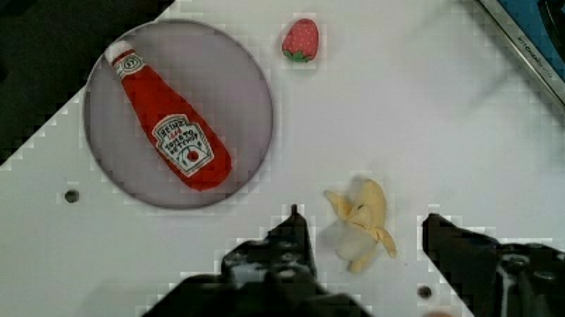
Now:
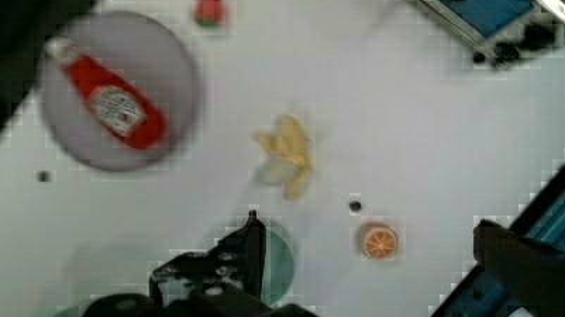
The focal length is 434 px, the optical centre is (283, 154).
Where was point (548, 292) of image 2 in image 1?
on the gripper
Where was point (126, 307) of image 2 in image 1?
on the gripper
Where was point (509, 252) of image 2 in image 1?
on the gripper
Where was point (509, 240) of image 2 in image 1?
on the gripper
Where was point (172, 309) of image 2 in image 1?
on the gripper
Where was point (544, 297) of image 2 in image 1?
on the gripper
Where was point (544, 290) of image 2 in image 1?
on the gripper
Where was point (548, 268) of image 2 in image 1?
on the gripper
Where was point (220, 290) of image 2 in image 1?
on the gripper
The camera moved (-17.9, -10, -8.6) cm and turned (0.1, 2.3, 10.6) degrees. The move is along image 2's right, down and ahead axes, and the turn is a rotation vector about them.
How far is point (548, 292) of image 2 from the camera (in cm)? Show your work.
In image 1: it moves with the camera, so can't triangulate
Estimated depth ~ 12.4 cm
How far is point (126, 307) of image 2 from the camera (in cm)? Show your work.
In image 1: it moves with the camera, so can't triangulate
Estimated depth ~ 9.4 cm
